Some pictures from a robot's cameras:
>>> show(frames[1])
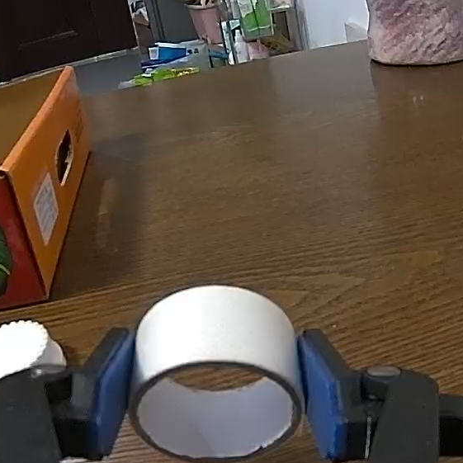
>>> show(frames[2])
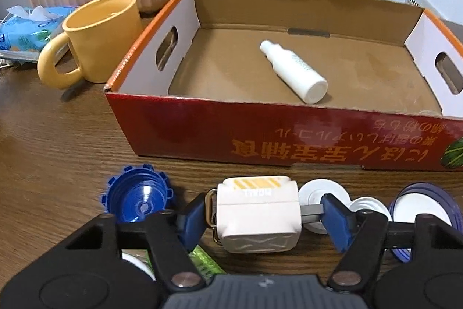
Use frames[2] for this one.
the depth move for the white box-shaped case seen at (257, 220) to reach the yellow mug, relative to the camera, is farther
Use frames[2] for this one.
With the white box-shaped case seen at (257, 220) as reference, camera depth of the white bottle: farther.
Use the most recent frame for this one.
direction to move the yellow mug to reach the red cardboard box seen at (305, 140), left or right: right
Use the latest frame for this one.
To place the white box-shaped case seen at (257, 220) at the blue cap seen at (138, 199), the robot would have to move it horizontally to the left in the image.
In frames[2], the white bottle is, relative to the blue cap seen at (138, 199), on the right.
